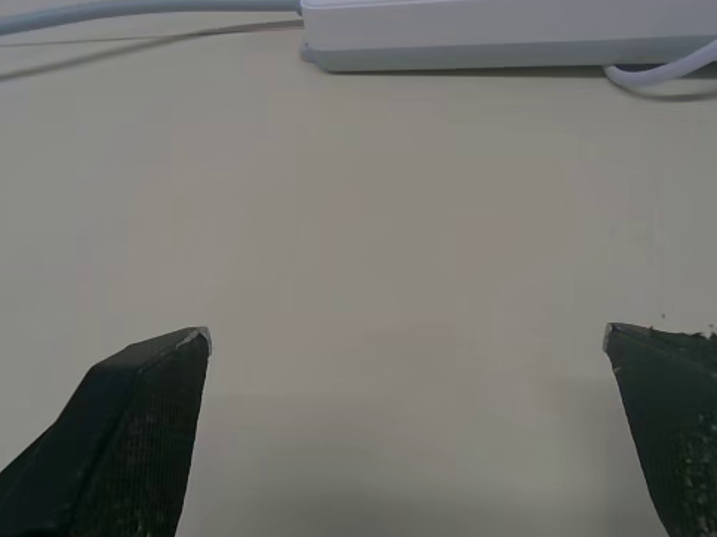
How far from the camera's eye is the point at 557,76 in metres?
0.210

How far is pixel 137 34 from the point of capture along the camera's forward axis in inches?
11.27

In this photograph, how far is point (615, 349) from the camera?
0.312ft

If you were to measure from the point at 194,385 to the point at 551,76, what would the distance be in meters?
0.175

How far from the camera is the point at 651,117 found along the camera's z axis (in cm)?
18.6

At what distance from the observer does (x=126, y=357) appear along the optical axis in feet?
0.261

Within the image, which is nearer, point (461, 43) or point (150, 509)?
point (150, 509)

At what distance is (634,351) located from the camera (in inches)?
3.49

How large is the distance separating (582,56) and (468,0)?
44mm

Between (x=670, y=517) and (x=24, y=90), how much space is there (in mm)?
291

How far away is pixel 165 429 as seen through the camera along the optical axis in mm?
79

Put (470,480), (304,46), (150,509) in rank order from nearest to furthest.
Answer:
(150,509) < (470,480) < (304,46)

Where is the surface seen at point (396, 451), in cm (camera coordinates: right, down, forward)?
(0.7, 3.5, 11.0)

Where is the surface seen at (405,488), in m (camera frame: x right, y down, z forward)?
(0.009, 0.040, 0.105)

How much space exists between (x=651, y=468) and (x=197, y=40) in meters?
0.260

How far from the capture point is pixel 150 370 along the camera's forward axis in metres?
0.076

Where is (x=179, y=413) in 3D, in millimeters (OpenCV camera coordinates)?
(-26, 21, 85)

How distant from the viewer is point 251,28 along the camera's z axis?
0.273 metres

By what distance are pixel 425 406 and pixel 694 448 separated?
0.054 m

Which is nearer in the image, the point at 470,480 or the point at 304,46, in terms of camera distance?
the point at 470,480

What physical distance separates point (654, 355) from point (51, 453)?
0.259ft

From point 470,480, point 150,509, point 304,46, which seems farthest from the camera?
point 304,46

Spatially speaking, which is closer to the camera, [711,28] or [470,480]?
[470,480]
